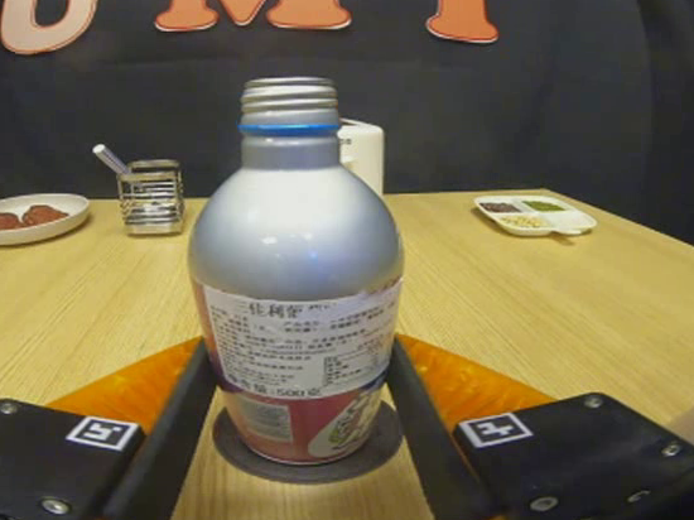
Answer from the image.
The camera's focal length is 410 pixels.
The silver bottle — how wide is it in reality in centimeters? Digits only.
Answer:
5.7
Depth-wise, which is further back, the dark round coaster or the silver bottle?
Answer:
dark round coaster
